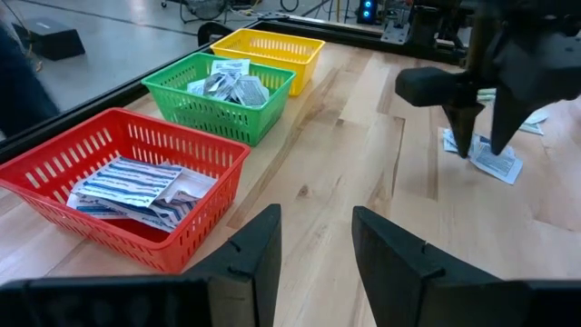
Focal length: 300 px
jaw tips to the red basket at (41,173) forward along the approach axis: 118 mm.
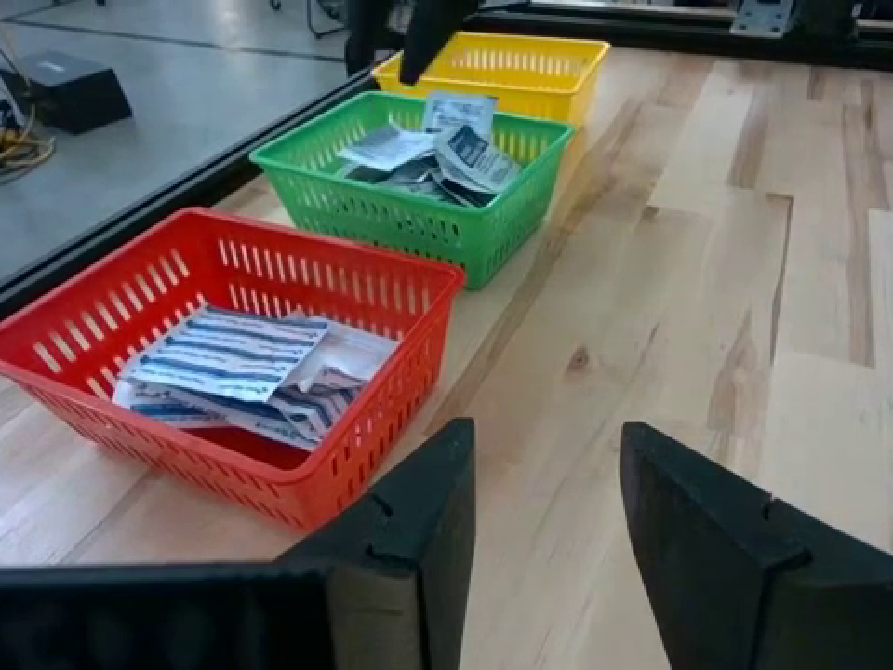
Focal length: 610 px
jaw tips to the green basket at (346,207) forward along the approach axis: 239 mm.
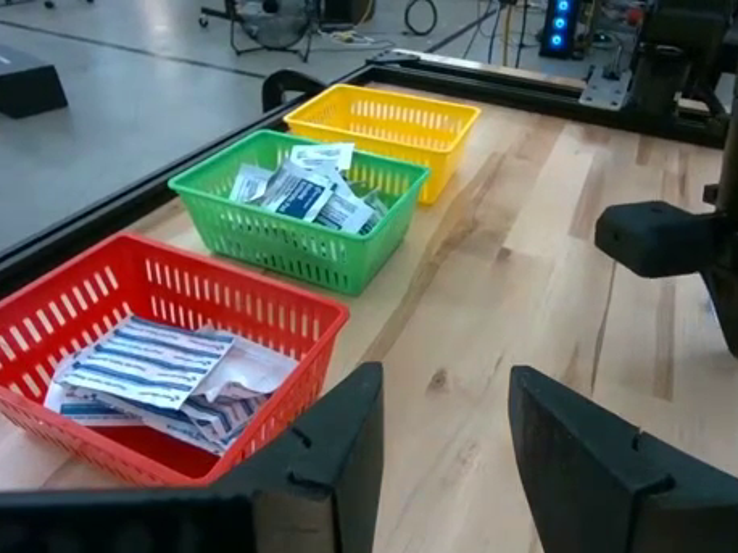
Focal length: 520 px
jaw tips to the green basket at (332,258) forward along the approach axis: 224 mm.
